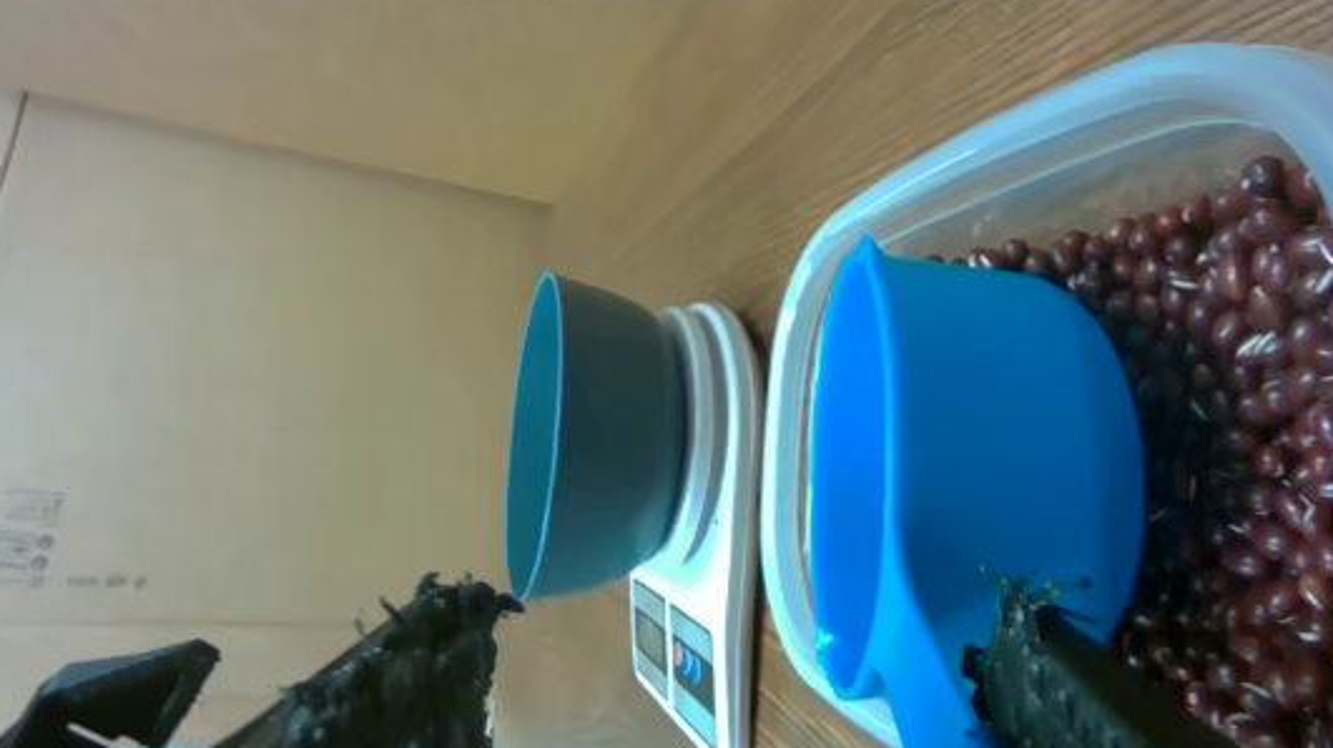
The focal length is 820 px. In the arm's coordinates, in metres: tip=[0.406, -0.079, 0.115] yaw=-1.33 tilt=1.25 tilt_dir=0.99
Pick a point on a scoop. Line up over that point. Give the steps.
Scoop: at (957, 463)
Going straight down, the gripper lands at: (1248, 631)
Error right in the picture ≈ -0.007 m
Error up in the picture ≈ 0.024 m
Picture right, in the arm's axes = (cos(yaw), sin(yaw)) = (cos(-1.33), sin(-1.33)) = (0.238, -0.971)
Picture up, in the arm's axes = (-sin(yaw), cos(yaw)) = (0.971, 0.238)
Move = error right * picture right + error up * picture up = -0.007 * (0.238, -0.971) + 0.024 * (0.971, 0.238) = (0.022, 0.013) m
Goal = tip + move = (0.406, -0.079) + (0.022, 0.013) = (0.428, -0.066) m
Length of the move = sqrt(0.022^2 + 0.013^2) = 0.026 m
Lined up to begin with (within 0.02 m)? 0.026 >= 0.02, so no
